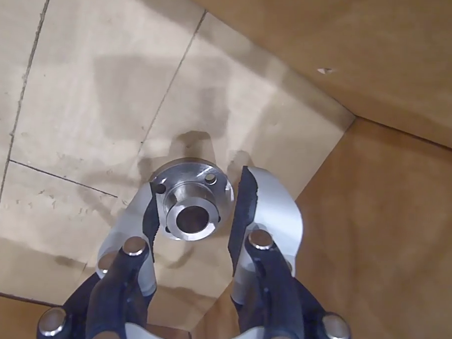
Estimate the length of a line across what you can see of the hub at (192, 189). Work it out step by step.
Real size ≈ 4.6 cm
Edges: (185, 158), (203, 238)
Apparent size = sqrt((203 - 185)^2 + (238 - 158)^2) = 82 px
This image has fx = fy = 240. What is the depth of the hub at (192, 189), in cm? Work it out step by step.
Distance = focal length * real size / apparent size = 240 * 4.6 / 82 = 13.5 cm
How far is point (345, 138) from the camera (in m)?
0.14
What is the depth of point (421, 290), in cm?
8.7
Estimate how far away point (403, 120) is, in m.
0.10
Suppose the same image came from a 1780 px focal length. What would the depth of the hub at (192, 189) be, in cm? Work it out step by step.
Distance = focal length * real size / apparent size = 1780 * 4.6 / 82 = 99.9 cm
